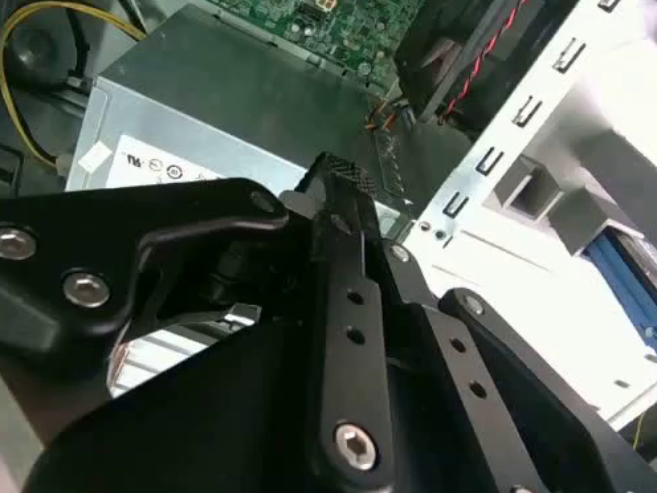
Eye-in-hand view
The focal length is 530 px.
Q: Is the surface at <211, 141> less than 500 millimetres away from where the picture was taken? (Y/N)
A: Y
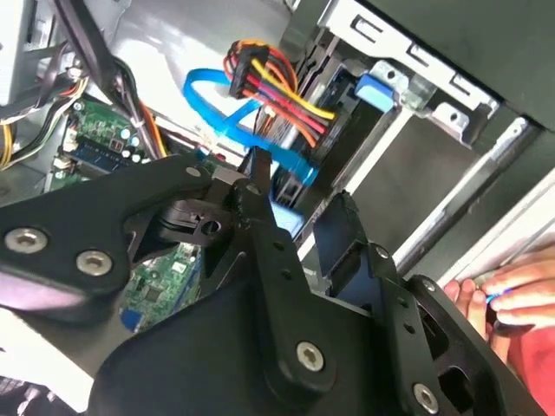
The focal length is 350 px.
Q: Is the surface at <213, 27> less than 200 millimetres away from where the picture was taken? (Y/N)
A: N
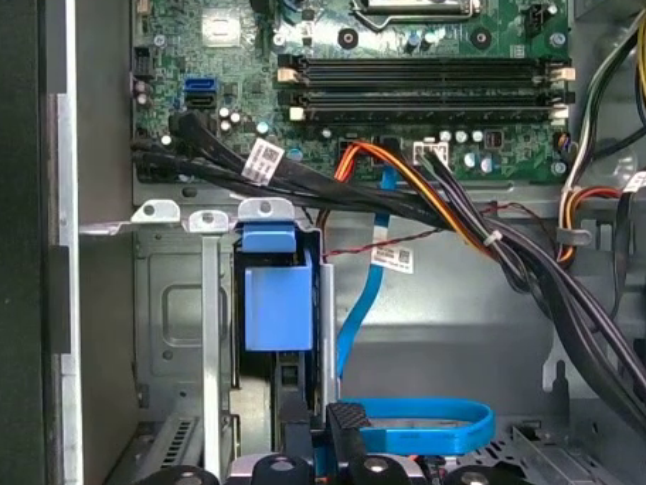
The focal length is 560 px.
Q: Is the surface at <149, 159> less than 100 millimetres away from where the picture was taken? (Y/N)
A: N
